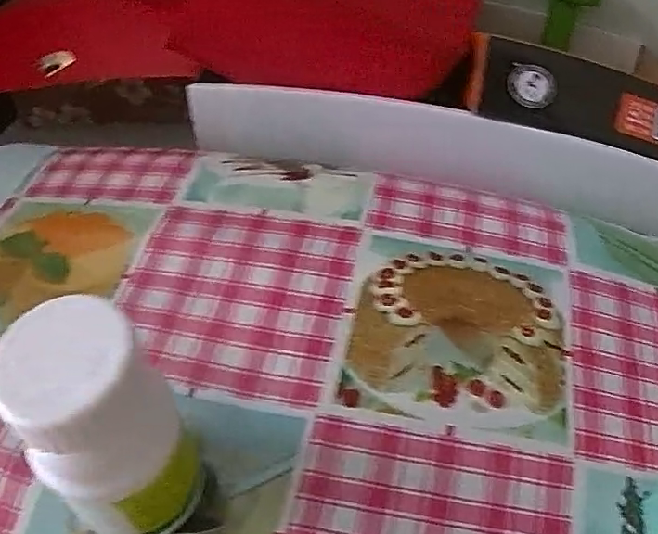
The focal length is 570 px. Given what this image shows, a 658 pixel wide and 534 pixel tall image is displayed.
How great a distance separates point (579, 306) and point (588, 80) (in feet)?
0.562

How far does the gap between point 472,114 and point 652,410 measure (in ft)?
0.754

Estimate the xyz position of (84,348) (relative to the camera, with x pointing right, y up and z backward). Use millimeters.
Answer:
(-73, -22, -159)

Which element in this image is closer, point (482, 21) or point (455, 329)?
point (455, 329)

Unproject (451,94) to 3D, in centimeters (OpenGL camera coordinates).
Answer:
(8.7, 13.0, -39.8)

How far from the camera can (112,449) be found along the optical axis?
0.525 ft

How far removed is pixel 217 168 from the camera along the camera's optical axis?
38.4 centimetres

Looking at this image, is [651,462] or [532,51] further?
[532,51]

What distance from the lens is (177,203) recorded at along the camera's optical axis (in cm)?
35.8

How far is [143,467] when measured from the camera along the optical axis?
17.3 centimetres

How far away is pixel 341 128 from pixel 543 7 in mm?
356

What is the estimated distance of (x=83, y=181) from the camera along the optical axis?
1.252ft

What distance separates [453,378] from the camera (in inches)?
10.64

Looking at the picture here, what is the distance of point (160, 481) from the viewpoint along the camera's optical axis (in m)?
0.182

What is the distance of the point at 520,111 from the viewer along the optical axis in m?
0.376

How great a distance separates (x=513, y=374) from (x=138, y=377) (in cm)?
18.7

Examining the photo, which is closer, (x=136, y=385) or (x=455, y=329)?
(x=136, y=385)

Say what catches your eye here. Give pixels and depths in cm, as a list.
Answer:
- white-capped bottle [101, 413]: 14.9 cm
- white board [445, 153]: 40.4 cm
